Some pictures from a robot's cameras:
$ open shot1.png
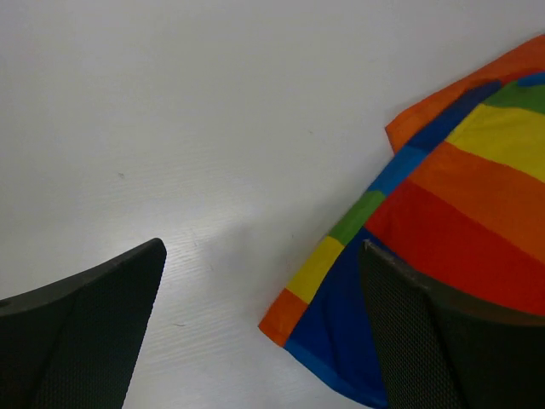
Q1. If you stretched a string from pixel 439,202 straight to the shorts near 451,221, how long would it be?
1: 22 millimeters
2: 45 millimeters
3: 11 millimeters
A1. 1

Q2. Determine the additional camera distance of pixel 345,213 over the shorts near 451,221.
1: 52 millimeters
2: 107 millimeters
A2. 1

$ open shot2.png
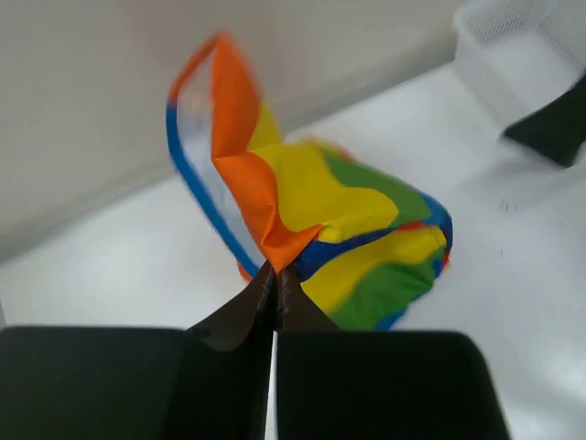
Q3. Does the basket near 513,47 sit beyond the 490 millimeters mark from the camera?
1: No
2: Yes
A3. 2

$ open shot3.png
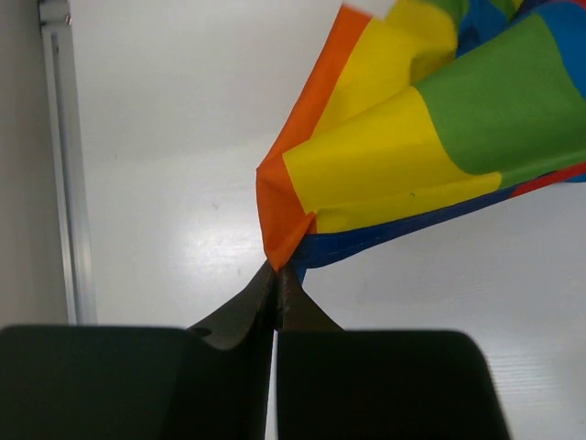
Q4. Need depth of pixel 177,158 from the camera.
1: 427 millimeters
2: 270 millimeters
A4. 1

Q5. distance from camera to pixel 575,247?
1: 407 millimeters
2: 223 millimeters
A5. 1

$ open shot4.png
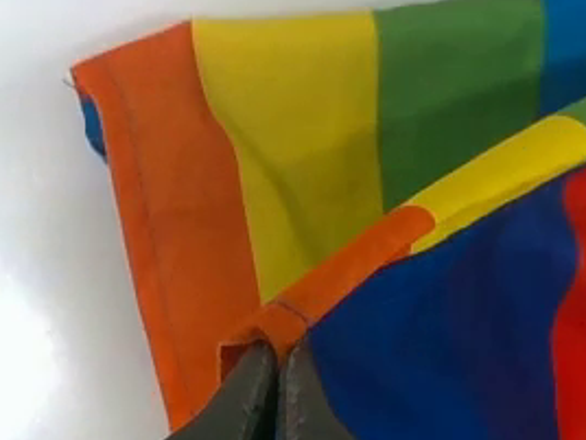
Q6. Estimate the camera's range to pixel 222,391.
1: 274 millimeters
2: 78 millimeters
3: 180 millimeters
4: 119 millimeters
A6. 4

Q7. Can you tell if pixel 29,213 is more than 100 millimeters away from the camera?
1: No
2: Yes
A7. 2

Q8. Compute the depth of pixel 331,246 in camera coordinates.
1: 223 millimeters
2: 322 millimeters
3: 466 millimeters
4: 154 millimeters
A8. 2

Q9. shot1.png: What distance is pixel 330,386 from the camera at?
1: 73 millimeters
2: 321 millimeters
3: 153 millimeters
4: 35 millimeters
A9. 2

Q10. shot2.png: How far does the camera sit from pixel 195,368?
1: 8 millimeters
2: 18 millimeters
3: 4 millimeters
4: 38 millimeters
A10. 4

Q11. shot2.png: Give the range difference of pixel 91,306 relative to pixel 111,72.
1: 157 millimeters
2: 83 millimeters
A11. 1

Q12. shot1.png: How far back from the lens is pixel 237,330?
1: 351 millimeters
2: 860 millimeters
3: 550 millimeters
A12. 1

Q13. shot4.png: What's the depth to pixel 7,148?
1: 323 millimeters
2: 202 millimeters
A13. 1

